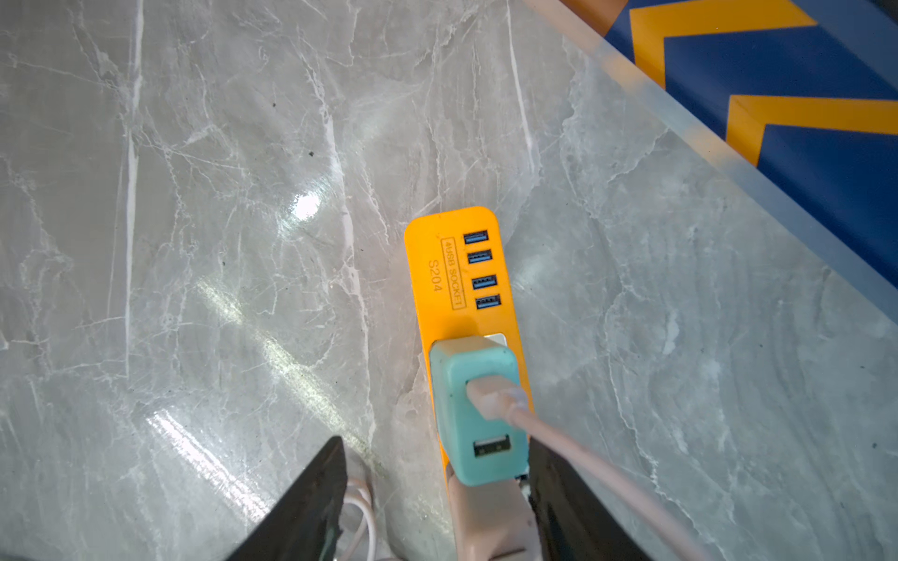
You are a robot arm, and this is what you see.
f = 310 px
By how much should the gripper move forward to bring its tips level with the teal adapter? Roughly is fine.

The teal adapter is 1cm ahead.

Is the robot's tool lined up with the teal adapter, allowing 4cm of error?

Yes

